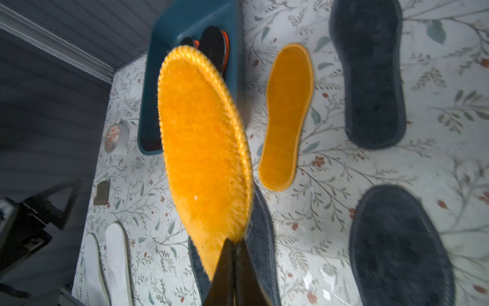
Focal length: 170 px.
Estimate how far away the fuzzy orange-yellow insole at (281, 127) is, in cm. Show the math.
Physical span ≈ 23.7 cm
Opposite edges: (269, 188), (299, 44)
Span in pixels = √((299 − 269)² + (188 − 44)²) = 147 px
Depth = focal length × physical span ÷ span in pixels = 170 × 23.7 ÷ 147 = 27.4 cm
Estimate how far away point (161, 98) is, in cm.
13.5
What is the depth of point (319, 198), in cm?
23.9
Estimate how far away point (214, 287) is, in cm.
6.3
